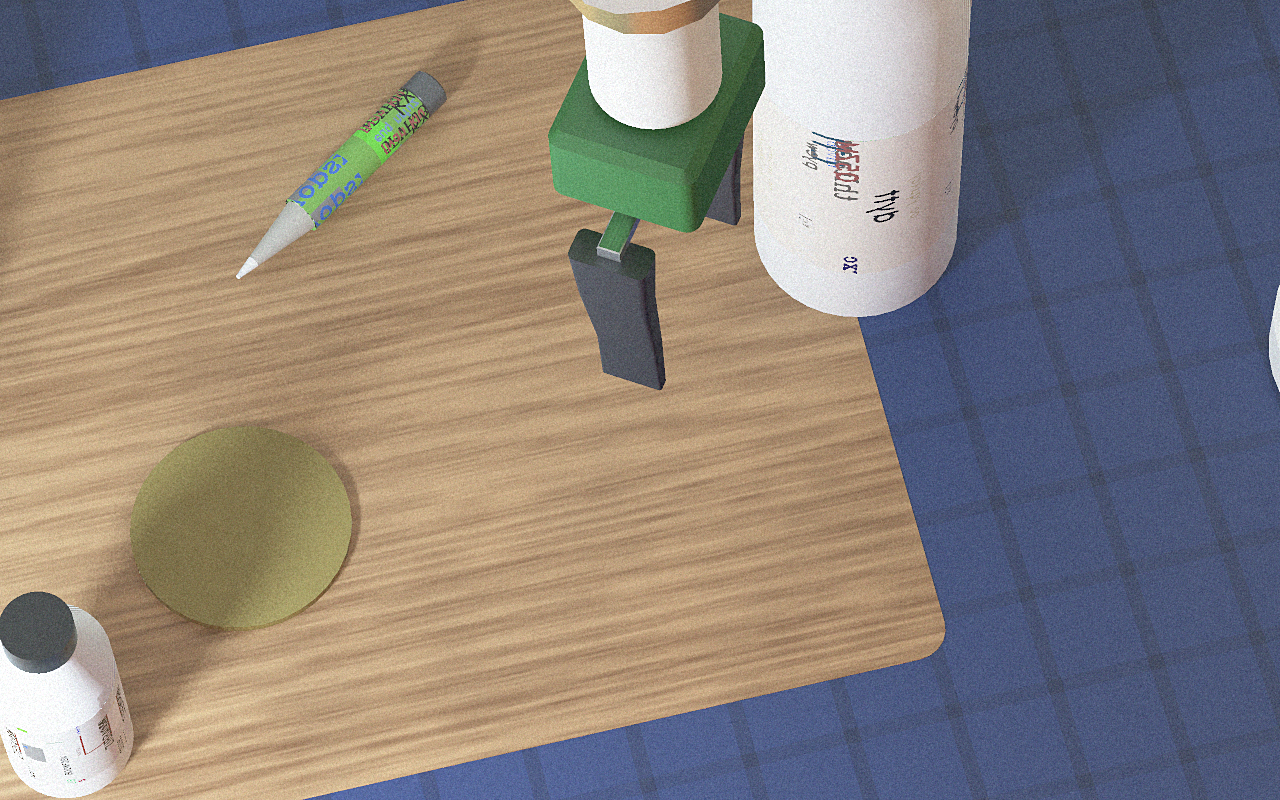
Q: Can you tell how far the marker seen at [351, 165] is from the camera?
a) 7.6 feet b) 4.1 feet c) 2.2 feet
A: a
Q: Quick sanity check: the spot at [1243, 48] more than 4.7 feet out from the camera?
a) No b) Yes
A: b
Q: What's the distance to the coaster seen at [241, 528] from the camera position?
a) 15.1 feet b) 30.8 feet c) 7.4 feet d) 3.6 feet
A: c
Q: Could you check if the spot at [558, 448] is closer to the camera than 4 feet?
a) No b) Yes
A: a
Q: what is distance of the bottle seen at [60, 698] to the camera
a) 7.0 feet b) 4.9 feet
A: a
